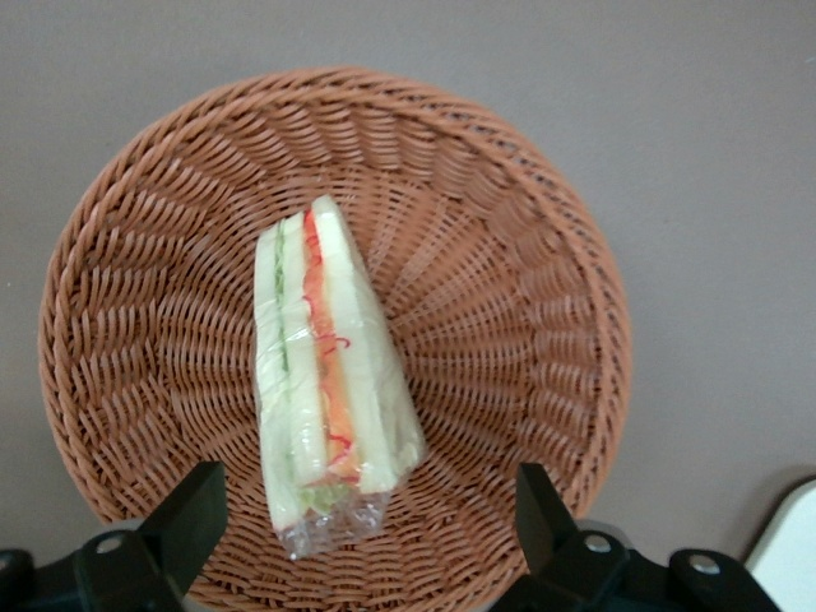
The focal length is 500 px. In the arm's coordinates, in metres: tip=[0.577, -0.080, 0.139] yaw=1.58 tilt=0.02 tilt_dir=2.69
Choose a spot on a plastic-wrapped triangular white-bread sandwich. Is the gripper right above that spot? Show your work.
Plastic-wrapped triangular white-bread sandwich: pixel (325, 383)
Spot straight below the gripper: (377, 448)
Offset right in the image ≈ -0.020 m
Offset up in the image ≈ 0.020 m
Image right, in the arm's axes = (cos(yaw), sin(yaw)) = (cos(1.58), sin(1.58)) = (-0.009, 1.000)
Image up, in the arm's axes = (-sin(yaw), cos(yaw)) = (-1.000, -0.009)
Move = offset right × image right + offset up × image up = -0.020 × (-0.009, 1.000) + 0.020 × (-1.000, -0.009) = (-0.020, -0.020) m
New position = tip + move = (0.577, -0.080) + (-0.020, -0.020) = (0.557, -0.100) m
Length of the move = √((-0.020)² + (-0.020)²) = 0.028 m
Lined up (within 0.02 m)? 0.028 ≥ 0.02, so no
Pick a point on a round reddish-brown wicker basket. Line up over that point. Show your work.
Round reddish-brown wicker basket: pixel (536, 255)
Spot straight below the gripper: (377, 448)
Offset right in the image ≈ 0.080 m
Offset up in the image ≈ 0.065 m
Image right, in the arm's axes = (cos(yaw), sin(yaw)) = (cos(1.58), sin(1.58)) = (-0.009, 1.000)
Image up, in the arm's axes = (-sin(yaw), cos(yaw)) = (-1.000, -0.009)
Move = offset right × image right + offset up × image up = 0.080 × (-0.009, 1.000) + 0.065 × (-1.000, -0.009) = (-0.066, 0.079) m
New position = tip + move = (0.577, -0.080) + (-0.066, 0.079) = (0.511, -0.001) m
Length of the move = √((-0.066)² + 0.079²) = 0.103 m
Lined up already (within 0.02 m)? 0.103 ≥ 0.02, so no
